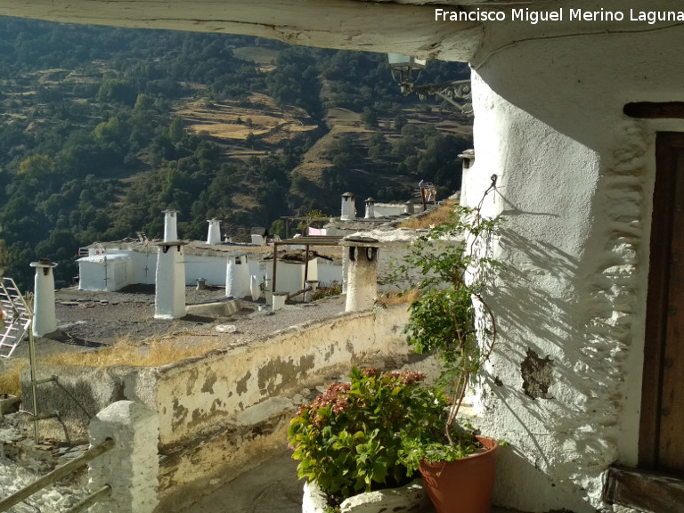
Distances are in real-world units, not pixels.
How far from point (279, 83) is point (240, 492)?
75.2m

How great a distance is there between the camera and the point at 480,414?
14.4ft

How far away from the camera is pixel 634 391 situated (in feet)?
13.0

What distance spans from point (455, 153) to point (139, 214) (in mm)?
26390

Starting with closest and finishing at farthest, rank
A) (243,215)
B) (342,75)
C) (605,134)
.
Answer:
(605,134) → (243,215) → (342,75)

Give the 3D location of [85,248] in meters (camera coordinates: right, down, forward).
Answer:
(-11.44, -0.34, 32.06)

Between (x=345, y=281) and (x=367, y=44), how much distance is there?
1197cm

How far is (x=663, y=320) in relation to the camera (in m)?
3.90

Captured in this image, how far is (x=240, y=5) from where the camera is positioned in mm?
3996

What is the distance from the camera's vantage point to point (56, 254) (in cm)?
5337

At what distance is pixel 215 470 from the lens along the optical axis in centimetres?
561

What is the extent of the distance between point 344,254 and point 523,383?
11.5 metres

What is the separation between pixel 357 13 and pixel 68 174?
223ft

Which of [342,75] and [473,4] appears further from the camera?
[342,75]

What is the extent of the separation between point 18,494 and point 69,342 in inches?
493

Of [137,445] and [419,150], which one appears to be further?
[419,150]

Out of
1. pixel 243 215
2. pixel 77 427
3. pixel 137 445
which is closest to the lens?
pixel 137 445

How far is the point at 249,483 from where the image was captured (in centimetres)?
560

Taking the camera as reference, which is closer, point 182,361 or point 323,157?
point 182,361

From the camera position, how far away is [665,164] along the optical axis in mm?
3866

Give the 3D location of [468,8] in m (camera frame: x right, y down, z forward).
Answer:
(0.70, -1.38, 4.10)

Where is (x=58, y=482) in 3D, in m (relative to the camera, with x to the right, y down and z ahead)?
(-2.51, 2.00, 6.36)

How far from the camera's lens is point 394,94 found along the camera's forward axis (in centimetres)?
7710
